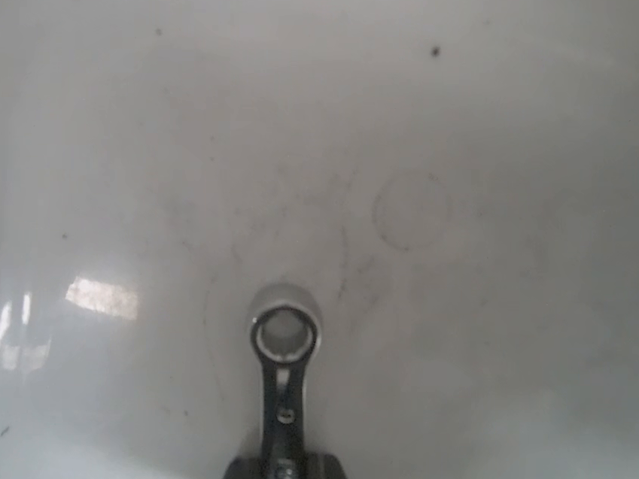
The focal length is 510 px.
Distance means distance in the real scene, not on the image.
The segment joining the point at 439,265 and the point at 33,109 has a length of 6.7cm.
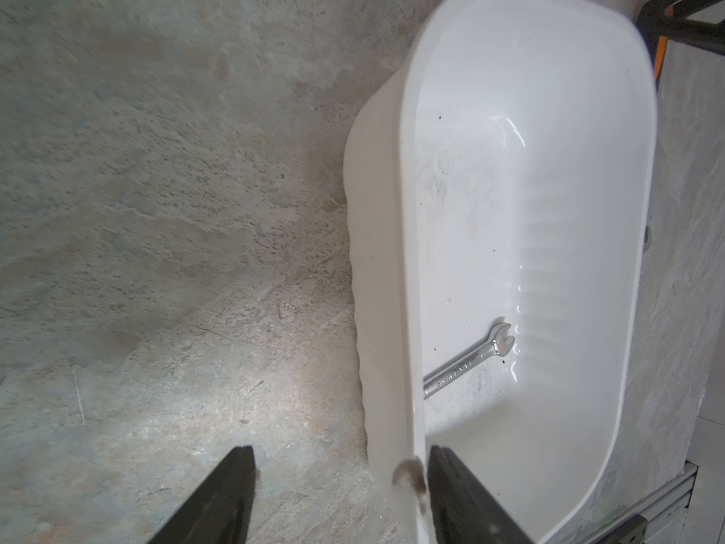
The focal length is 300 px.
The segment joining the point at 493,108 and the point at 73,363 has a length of 23.5cm.
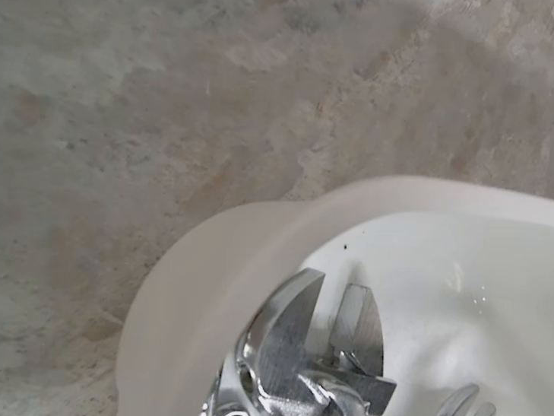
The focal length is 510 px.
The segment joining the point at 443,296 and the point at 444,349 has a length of 2.1cm.
